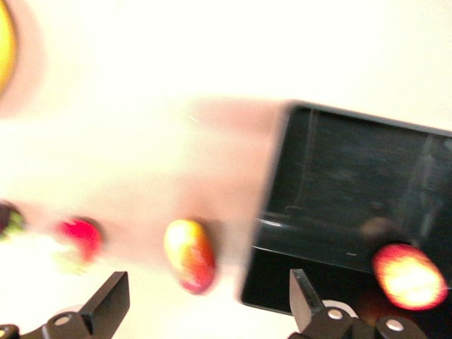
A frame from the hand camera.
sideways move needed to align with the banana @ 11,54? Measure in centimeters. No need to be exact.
left 26cm
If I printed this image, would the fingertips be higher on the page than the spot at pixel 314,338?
yes
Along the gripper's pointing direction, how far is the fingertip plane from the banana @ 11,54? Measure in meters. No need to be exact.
0.20m
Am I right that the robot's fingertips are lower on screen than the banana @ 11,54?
yes
